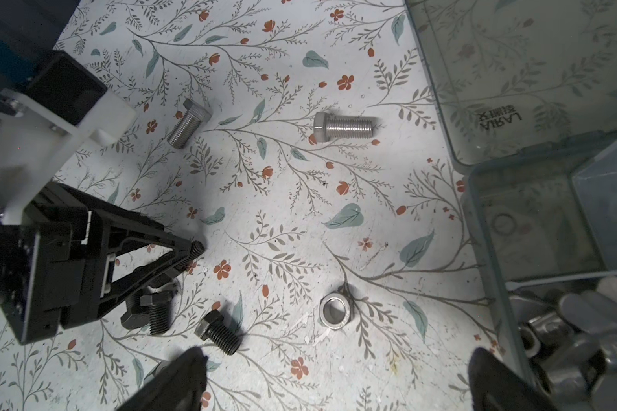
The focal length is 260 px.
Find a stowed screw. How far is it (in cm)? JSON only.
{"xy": [210, 329], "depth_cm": 21.1}
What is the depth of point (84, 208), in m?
0.17
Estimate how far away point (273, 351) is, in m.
0.21
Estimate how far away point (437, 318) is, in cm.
18.5
